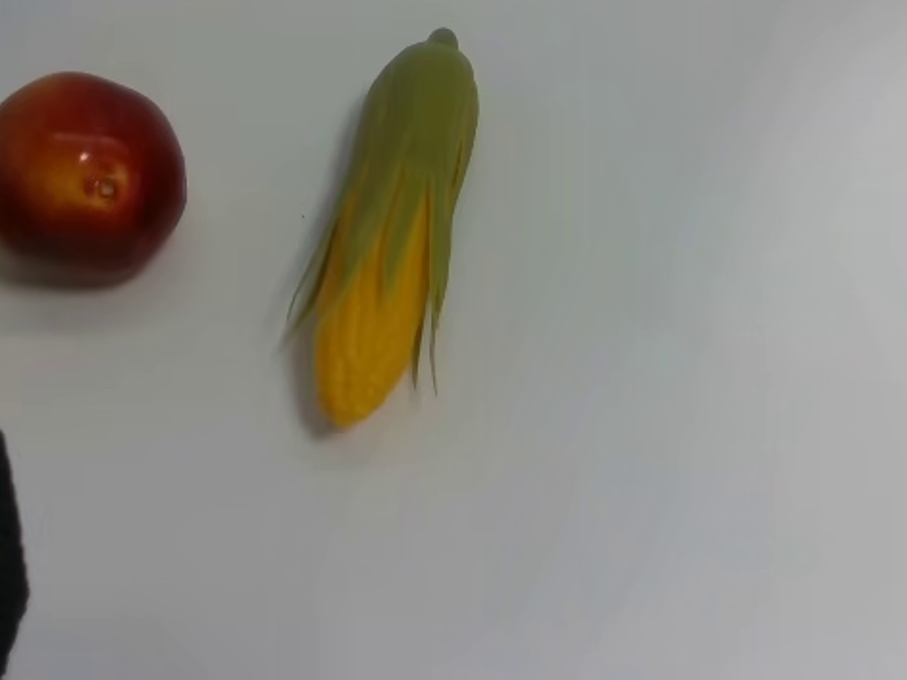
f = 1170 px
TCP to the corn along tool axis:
0.308m
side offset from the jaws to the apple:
0.139m to the left
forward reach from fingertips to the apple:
0.295m
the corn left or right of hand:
left
